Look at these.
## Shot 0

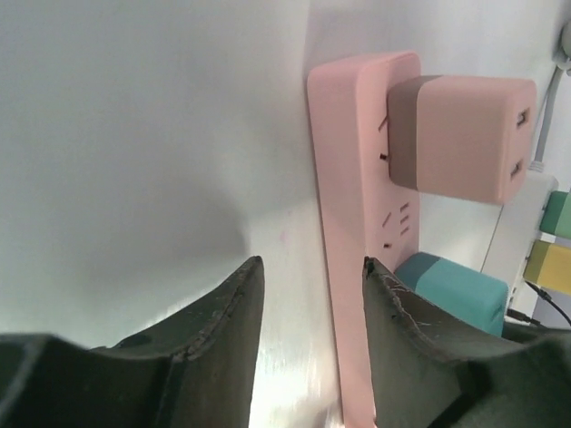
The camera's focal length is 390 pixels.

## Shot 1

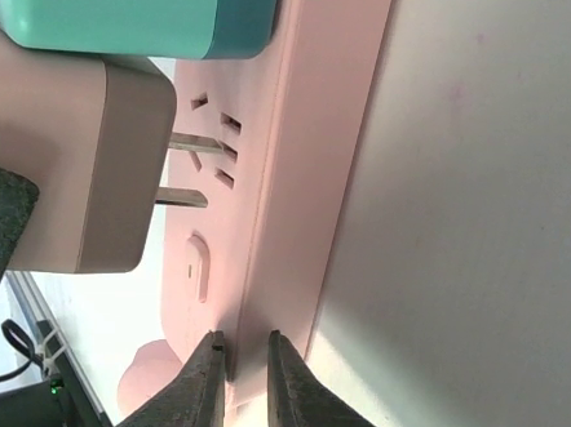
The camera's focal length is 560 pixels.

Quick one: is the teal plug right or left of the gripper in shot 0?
Right
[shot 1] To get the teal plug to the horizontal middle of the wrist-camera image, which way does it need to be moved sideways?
Right
